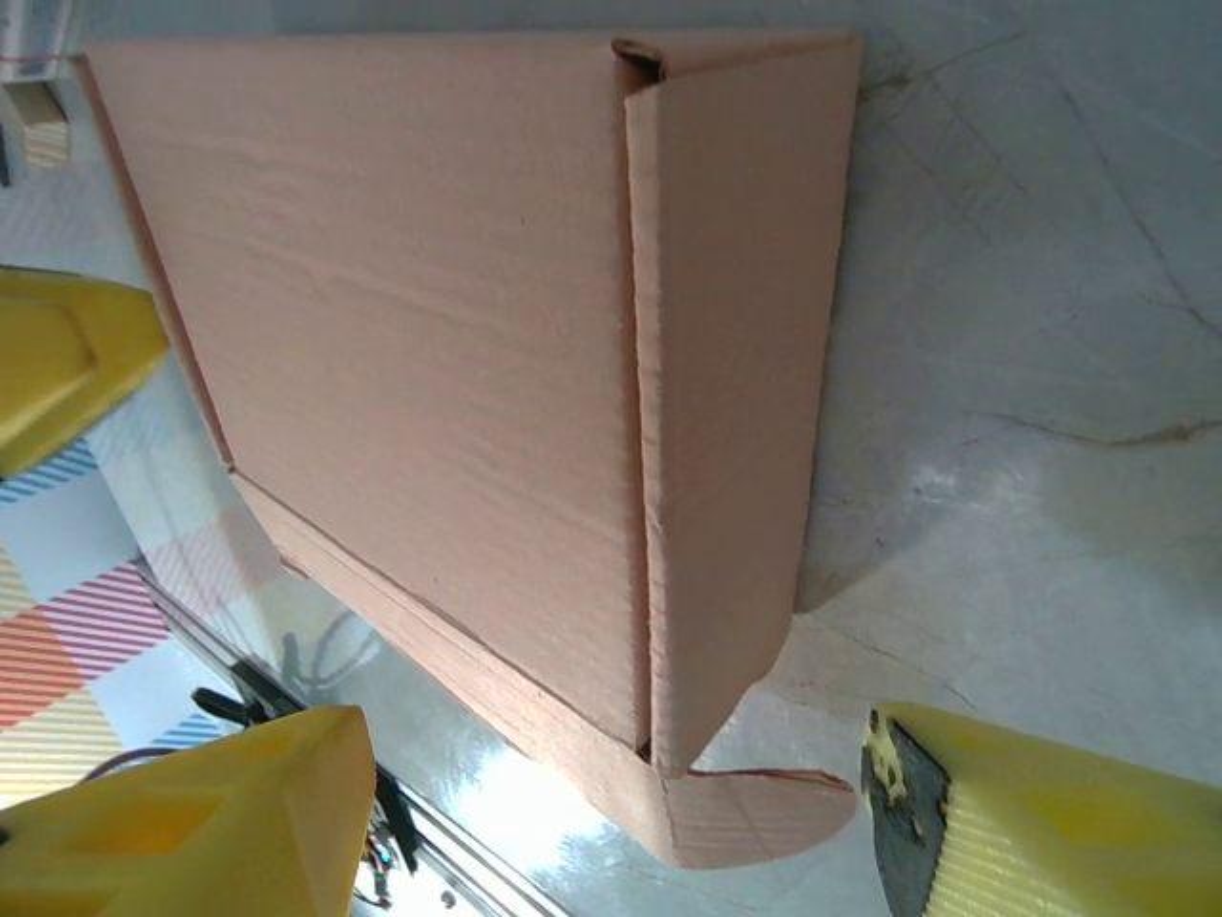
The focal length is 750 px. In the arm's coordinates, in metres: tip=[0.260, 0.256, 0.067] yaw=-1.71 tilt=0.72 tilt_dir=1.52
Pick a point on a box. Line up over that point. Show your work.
Box: pixel (493, 295)
Going straight down, the gripper lands at: (725, 638)
Offset right in the picture ≈ -0.030 m
Offset up in the picture ≈ 0.048 m
Picture right, in the arm's axes = (cos(yaw), sin(yaw)) = (cos(-1.71), sin(-1.71)) = (-0.139, -0.990)
Picture up, in the arm's axes = (-sin(yaw), cos(yaw)) = (0.990, -0.139)
Move = offset right · picture right + offset up · picture up = -0.030 · (-0.139, -0.990) + 0.048 · (0.990, -0.139) = (0.052, 0.023) m
Target = tip + move = (0.260, 0.256) + (0.052, 0.023) = (0.312, 0.279) m
Distance to move = √(0.052² + 0.023²) = 0.057 m
Lined up before the move (within 0.02 m)? 0.057 ≥ 0.02, so no
